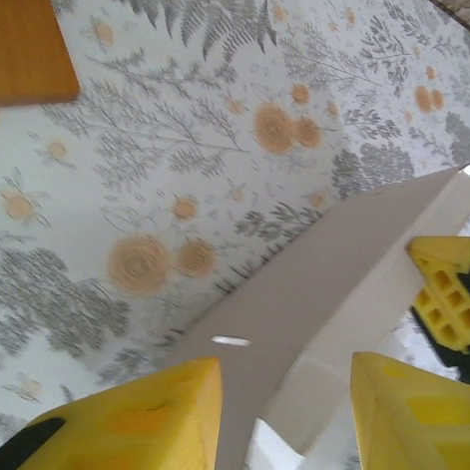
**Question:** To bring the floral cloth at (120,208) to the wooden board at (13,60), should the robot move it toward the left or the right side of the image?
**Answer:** Left

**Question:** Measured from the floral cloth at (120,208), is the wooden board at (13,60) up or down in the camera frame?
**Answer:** Up

